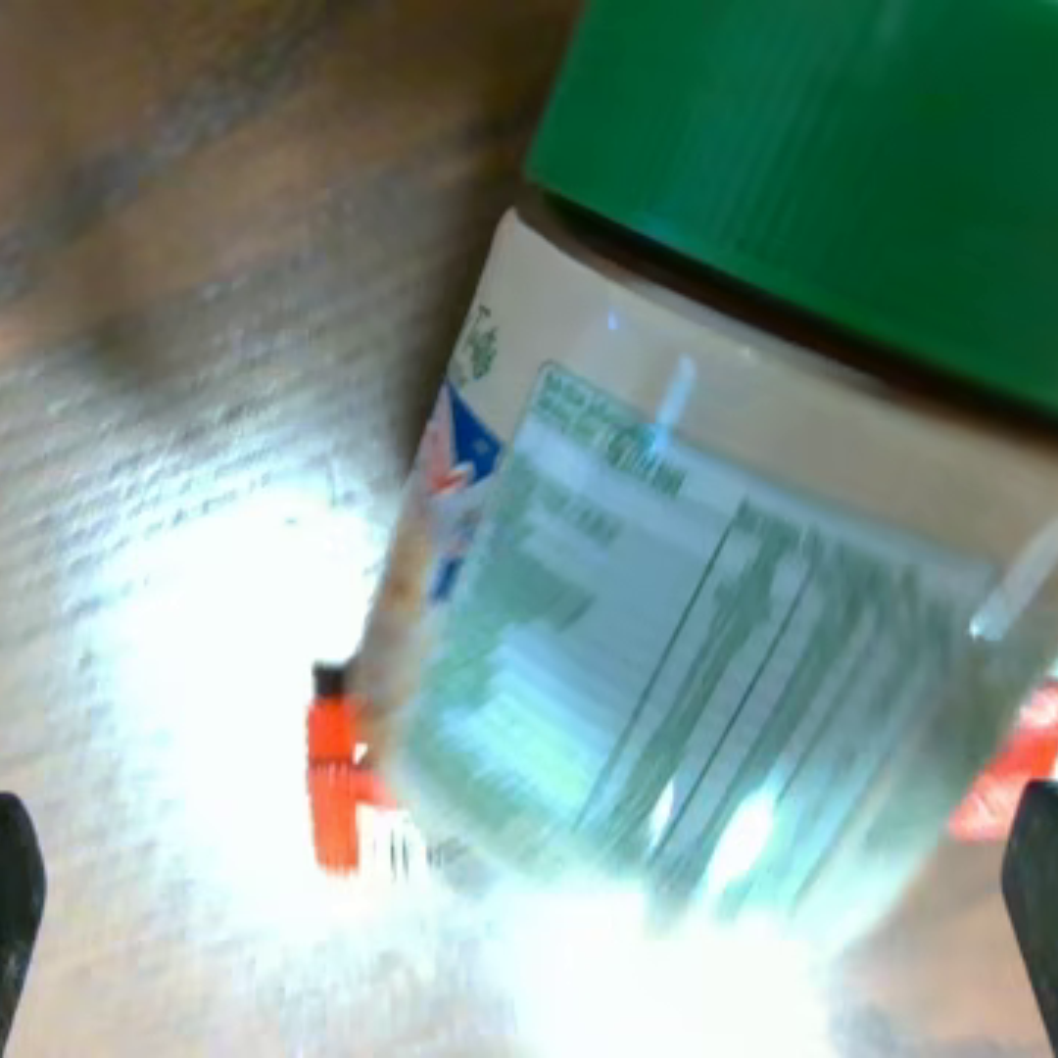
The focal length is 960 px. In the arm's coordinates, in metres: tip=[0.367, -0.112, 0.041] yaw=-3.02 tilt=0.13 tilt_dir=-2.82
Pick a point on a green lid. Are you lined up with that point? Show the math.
Green lid: at (968, 171)
Where the gripper would land: (502, 865)
Gap right in the image ≈ 0.033 m
Gap up in the image ≈ 0.066 m
Image right, in the arm's axes = (cos(yaw), sin(yaw)) = (cos(-3.02), sin(-3.02)) = (-0.993, -0.121)
Image up, in the arm's axes = (-sin(yaw), cos(yaw)) = (0.121, -0.993)
Move = gap right * image right + gap up * image up = 0.033 * (-0.993, -0.121) + 0.066 * (0.121, -0.993) = (-0.025, -0.070) m
Goal = tip + move = (0.367, -0.112) + (-0.025, -0.070) = (0.342, -0.182) m
Length of the move = sqrt((-0.025)^2 + (-0.070)^2) = 0.074 m
Lined up (within 0.02 m)? 0.074 >= 0.02, so no
